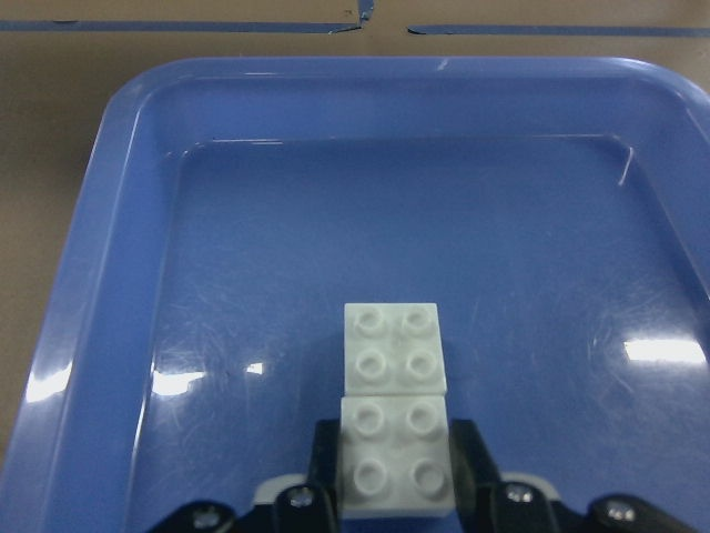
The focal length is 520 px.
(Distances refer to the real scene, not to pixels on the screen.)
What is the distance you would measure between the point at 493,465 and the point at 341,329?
0.078 m

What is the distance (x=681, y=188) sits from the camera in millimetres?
228

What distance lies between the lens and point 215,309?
0.632 ft

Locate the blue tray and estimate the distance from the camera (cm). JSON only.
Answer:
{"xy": [105, 289], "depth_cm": 17.0}

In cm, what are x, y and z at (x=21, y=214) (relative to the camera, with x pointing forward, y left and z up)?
(21.3, 13.9, 2.2)

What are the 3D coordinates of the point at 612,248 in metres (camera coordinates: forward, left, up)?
(0.220, -0.109, 0.009)

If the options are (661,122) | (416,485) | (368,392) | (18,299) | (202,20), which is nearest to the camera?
(416,485)

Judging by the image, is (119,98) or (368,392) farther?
(119,98)

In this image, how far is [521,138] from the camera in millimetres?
254

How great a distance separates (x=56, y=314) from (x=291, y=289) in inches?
3.11

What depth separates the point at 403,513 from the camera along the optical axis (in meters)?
0.142

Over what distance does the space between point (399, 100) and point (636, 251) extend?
0.123 m

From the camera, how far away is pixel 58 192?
0.725ft

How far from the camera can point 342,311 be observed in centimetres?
19.5

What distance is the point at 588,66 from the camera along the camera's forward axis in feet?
0.783

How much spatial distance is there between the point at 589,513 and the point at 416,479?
0.049 m

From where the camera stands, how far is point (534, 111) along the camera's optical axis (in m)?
0.247

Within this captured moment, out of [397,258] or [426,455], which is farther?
[397,258]
